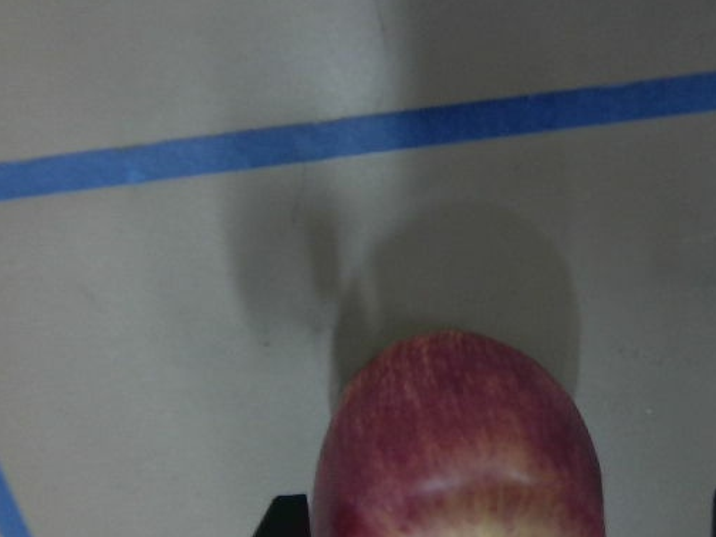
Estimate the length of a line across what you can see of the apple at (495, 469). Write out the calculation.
Actual size ≈ 7.1 cm
Endpoints: (317, 469), (600, 469)
Apparent size = 600 − 317 = 283 px
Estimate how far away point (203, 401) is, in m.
0.200
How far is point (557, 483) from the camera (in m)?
0.151
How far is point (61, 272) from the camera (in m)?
0.183
